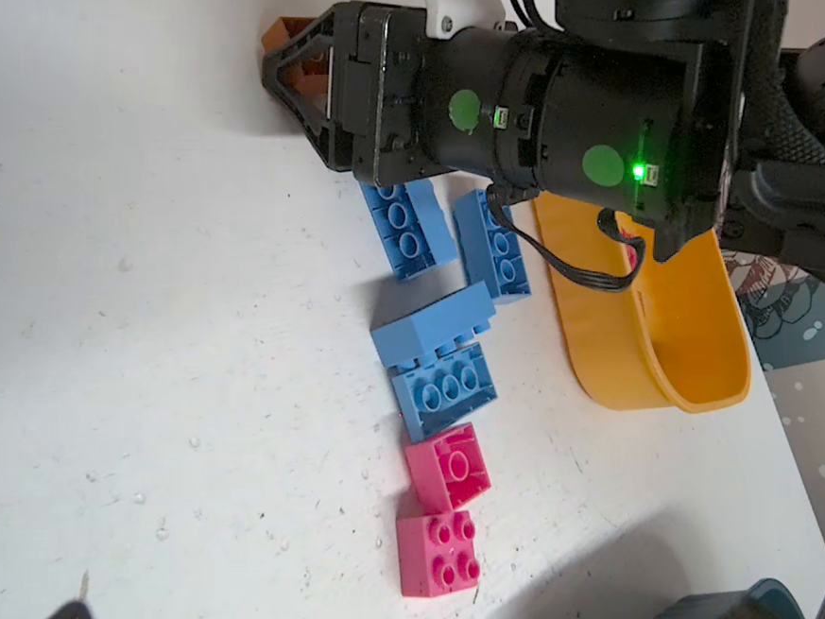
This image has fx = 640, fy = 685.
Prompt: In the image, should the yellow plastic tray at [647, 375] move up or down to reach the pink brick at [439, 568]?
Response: down

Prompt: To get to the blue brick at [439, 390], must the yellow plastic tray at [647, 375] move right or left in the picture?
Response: left

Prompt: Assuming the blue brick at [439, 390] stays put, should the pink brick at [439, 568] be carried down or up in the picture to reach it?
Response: up

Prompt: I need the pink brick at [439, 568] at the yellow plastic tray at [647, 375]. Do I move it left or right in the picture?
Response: right

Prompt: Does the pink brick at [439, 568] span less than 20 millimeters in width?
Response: no

